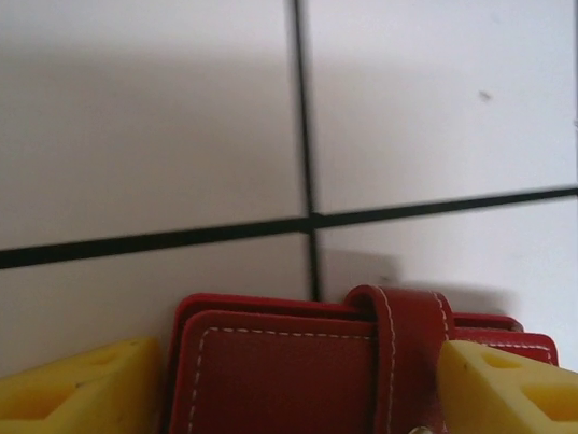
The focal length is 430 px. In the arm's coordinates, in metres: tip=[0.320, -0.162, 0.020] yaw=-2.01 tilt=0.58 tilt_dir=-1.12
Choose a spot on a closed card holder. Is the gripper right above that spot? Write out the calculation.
Closed card holder: at (275, 396)
Going straight down, the gripper lands at: (300, 360)
Gap right in the picture ~ -0.008 m
Gap up in the picture ~ -0.004 m
Picture right, in the arm's axes = (cos(yaw), sin(yaw)) = (cos(-2.01), sin(-2.01)) = (-0.425, -0.905)
Picture up, in the arm's axes = (-sin(yaw), cos(yaw)) = (0.905, -0.425)
Move = gap right * picture right + gap up * picture up = -0.008 * (-0.425, -0.905) + (-0.004) * (0.905, -0.425) = (0.000, 0.009) m
Target = tip + move = (0.320, -0.162) + (0.000, 0.009) = (0.320, -0.153) m
Length of the move = sqrt(0.000**2 + 0.009**2) = 0.009 m
Lined up (within 0.02 m)? 0.009 < 0.02, so yes
